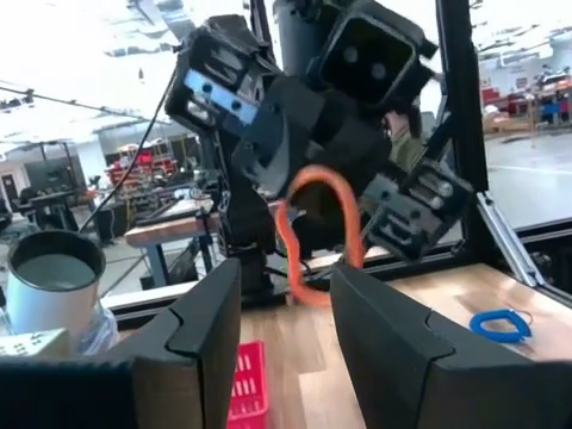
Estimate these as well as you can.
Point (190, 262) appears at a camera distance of 2.110 metres.
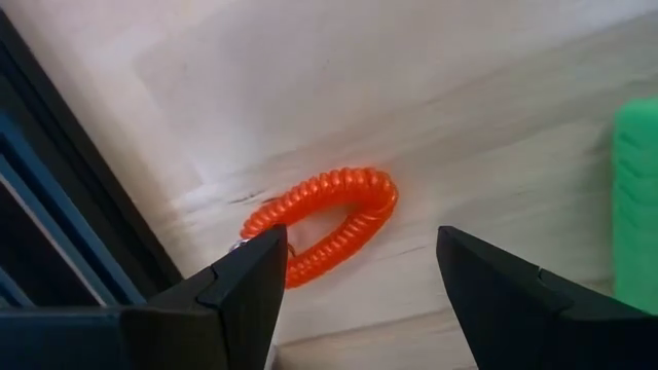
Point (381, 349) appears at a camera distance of 0.141 metres.
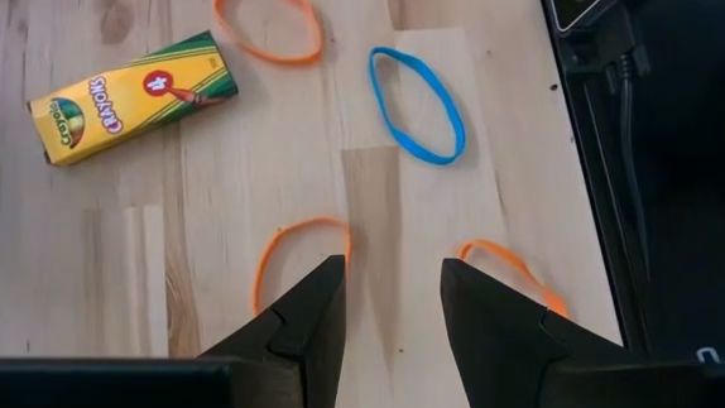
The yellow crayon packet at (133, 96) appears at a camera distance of 0.205 metres.
